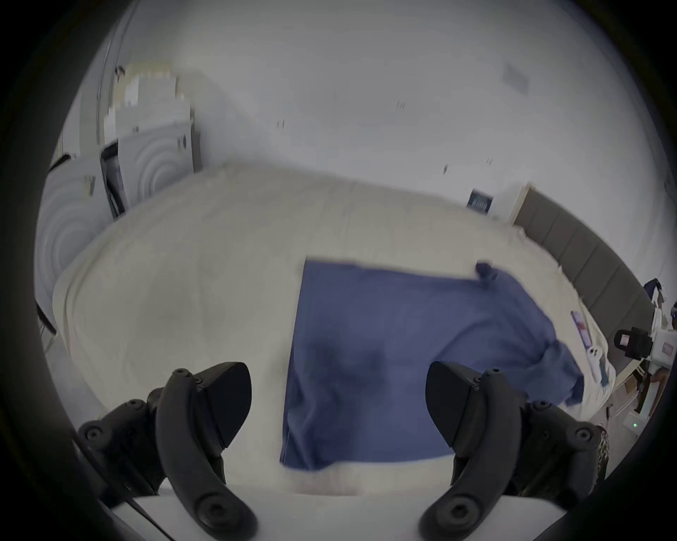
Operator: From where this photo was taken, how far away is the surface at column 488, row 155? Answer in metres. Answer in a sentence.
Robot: Relative to the camera, the surface at column 488, row 155 sits at a depth of 0.839 metres.
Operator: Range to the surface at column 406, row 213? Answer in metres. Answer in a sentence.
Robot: From the lens, the surface at column 406, row 213 is about 0.703 metres away.
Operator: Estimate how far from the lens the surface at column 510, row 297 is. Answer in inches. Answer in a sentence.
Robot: The surface at column 510, row 297 sits 15.2 inches from the camera.
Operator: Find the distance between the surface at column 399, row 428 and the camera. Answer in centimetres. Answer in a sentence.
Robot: The surface at column 399, row 428 is at a depth of 19.0 centimetres.
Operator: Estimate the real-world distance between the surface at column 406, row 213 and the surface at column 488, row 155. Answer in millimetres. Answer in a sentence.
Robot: The segment joining the surface at column 406, row 213 and the surface at column 488, row 155 has a length of 814 millimetres.
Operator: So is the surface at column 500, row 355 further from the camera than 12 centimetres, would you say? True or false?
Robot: True.
